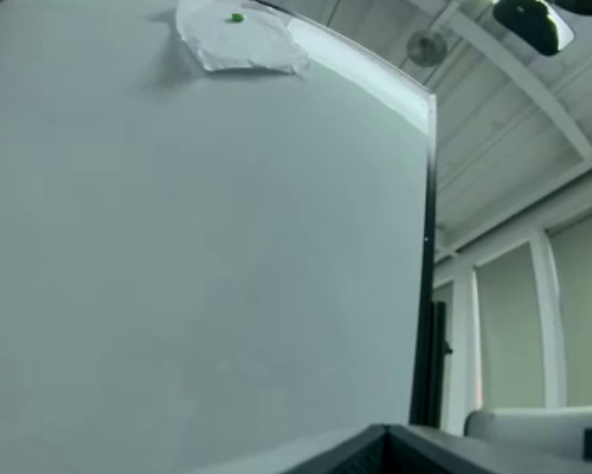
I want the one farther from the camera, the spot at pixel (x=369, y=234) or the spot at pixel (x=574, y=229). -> the spot at pixel (x=574, y=229)
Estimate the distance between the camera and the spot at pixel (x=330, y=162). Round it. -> 0.32 m
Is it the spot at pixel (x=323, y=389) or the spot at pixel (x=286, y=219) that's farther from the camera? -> the spot at pixel (x=286, y=219)
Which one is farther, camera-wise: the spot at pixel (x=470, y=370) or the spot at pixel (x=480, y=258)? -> the spot at pixel (x=480, y=258)
